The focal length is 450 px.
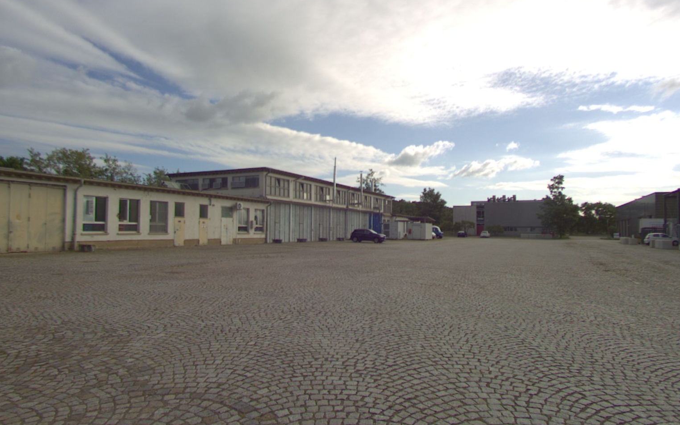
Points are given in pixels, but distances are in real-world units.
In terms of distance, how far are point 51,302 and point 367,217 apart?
62858 mm

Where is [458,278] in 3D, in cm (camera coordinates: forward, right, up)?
(1374, 362, -197)

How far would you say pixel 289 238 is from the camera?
48490 mm

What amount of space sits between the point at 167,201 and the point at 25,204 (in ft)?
31.8

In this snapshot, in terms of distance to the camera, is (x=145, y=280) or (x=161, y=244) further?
(x=161, y=244)

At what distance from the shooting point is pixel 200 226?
3525 centimetres

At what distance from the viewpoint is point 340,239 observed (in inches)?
2384

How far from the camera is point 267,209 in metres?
43.7

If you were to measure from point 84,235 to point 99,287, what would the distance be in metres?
18.5

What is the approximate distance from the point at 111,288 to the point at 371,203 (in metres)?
62.1

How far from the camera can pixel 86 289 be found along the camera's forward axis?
9.98 meters

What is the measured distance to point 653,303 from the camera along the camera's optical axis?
9.70m

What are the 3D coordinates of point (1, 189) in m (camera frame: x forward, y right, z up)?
(22.33, -17.28, 1.15)

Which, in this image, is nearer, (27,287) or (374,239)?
(27,287)

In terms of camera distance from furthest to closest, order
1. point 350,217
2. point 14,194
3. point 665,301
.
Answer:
point 350,217
point 14,194
point 665,301

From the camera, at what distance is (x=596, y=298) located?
33.1 feet

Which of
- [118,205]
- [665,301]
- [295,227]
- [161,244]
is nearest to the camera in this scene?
[665,301]

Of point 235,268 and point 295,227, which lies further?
point 295,227

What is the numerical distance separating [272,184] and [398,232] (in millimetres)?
28746

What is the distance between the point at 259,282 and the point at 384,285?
3.18 m

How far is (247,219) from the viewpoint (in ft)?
135

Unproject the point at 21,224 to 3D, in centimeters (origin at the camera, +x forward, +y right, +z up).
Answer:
(2320, -1684, -60)

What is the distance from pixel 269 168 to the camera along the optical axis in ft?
145
